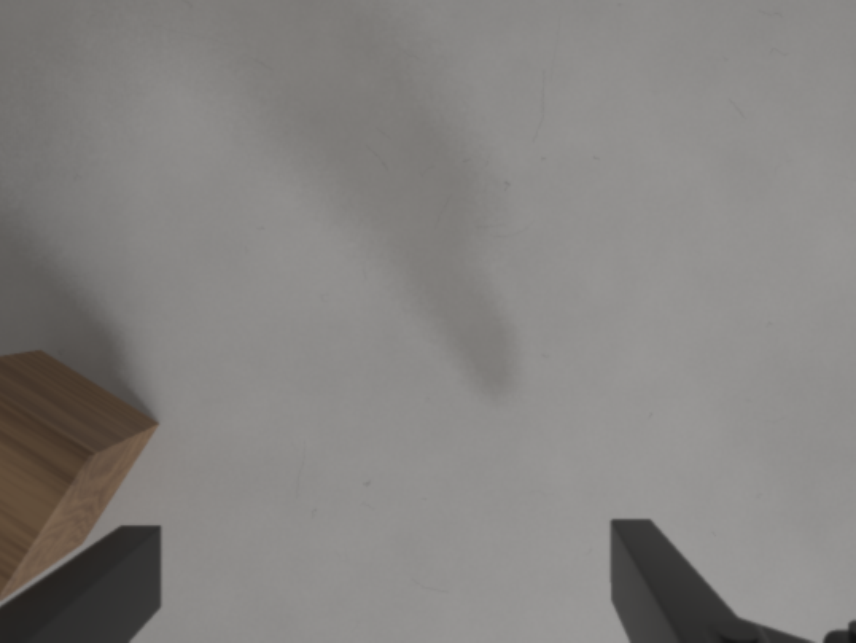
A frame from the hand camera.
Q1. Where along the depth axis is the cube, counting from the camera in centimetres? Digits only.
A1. 13.9

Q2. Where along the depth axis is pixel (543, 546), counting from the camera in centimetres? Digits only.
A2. 17.4

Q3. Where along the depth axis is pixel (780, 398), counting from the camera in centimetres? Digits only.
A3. 17.7

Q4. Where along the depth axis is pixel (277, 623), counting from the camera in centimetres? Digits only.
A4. 17.1

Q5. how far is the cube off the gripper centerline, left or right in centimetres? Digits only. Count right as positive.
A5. -6.5

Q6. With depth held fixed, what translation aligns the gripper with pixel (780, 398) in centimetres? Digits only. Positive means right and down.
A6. [8.8, -2.1]

